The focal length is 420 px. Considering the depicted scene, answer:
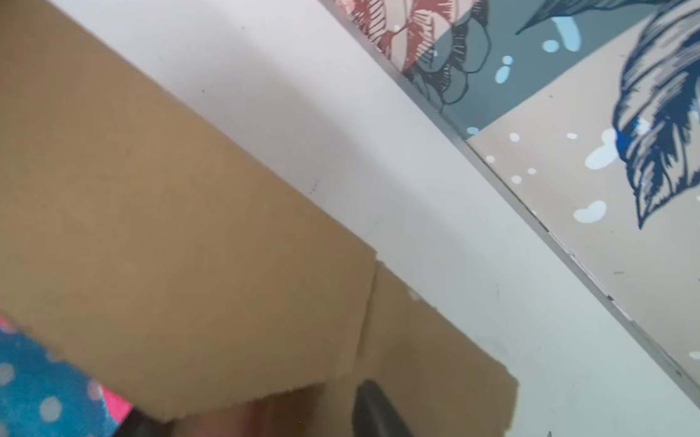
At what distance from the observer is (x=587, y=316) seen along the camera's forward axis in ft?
1.406

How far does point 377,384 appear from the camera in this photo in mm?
98

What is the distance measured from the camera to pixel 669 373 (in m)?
0.473

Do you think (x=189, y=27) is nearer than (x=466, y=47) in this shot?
Yes

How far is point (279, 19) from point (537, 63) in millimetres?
214

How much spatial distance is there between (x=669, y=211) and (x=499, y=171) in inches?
4.91

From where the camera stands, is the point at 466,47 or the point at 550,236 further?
the point at 550,236

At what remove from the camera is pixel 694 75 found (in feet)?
1.079

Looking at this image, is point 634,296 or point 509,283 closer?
point 509,283

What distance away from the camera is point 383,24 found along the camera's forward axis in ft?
1.324

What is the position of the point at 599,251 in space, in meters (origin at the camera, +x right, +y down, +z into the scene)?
(0.225, 0.025, 0.456)

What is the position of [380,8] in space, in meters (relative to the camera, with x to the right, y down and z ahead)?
(0.028, -0.187, 0.393)

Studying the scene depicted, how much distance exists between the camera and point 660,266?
439mm

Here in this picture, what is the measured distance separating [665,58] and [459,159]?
0.150 meters

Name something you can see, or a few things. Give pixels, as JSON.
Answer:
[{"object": "cardboard wall", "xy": [120, 215]}]

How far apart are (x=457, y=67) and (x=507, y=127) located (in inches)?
2.74

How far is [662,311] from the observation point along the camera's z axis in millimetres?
467

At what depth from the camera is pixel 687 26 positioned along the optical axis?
31.1 cm
